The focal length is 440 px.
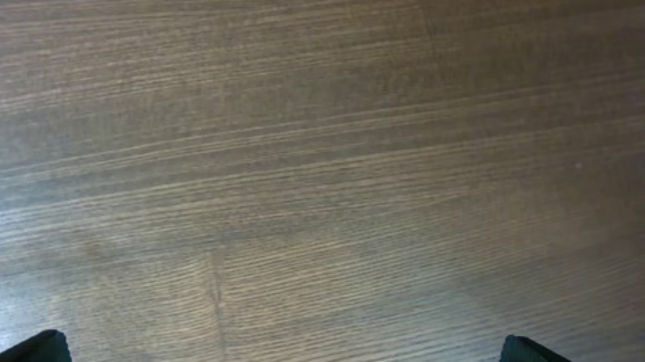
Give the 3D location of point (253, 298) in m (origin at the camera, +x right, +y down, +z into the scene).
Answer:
(-0.041, 0.069, 0.253)

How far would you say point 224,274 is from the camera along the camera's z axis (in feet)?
0.830

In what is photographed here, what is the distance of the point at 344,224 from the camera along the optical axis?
10.70 inches

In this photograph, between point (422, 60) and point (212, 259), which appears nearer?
point (212, 259)

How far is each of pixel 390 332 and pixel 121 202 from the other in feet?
0.582

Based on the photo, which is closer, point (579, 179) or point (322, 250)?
point (322, 250)

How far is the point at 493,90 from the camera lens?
1.012ft

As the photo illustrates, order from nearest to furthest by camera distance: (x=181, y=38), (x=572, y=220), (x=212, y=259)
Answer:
1. (x=212, y=259)
2. (x=181, y=38)
3. (x=572, y=220)

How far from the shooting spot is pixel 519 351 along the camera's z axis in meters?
0.090

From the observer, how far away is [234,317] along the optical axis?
0.249 metres

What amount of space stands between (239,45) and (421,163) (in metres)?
0.139

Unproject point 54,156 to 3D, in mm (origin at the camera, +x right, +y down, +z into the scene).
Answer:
(-159, -15, 248)

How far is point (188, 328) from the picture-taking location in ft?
0.799

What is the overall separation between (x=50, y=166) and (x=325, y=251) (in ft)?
0.561

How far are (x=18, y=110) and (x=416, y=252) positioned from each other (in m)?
0.257

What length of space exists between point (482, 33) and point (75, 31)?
269mm

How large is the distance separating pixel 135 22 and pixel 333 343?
23.4 cm

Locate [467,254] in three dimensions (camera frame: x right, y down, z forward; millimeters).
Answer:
(90, 46, 282)

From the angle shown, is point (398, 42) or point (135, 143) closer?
point (135, 143)

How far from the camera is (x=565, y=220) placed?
0.981 feet

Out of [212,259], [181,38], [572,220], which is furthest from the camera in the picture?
[572,220]

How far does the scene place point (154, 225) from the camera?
251mm

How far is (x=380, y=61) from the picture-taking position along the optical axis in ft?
0.976
